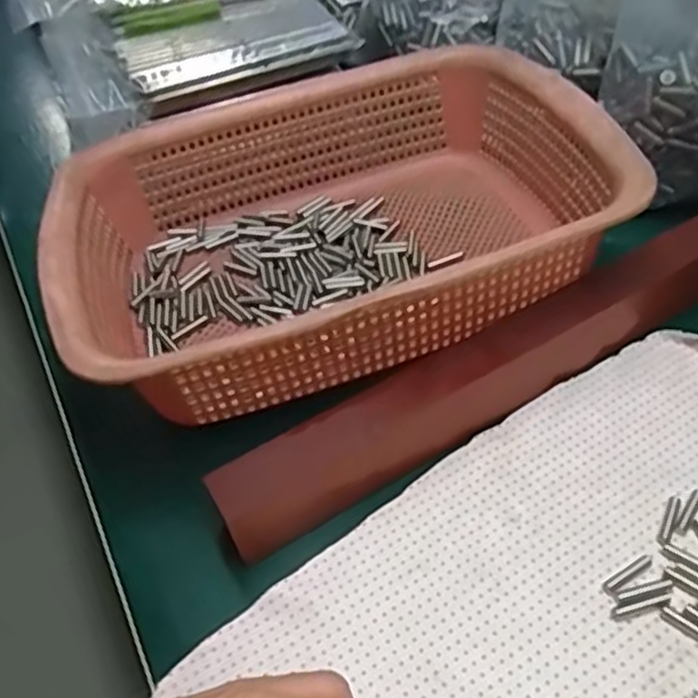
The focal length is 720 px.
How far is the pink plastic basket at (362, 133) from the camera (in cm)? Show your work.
Endpoints: (49, 336), (639, 148)
Physical size ~ 35.5 cm
Size in pixels = sqrt((639 - 49)**2 + (336 - 148)**2) = 619 px
Distance = focal length * physical size / size in pixels = 720 * 35.5 / 619 = 41.3 cm
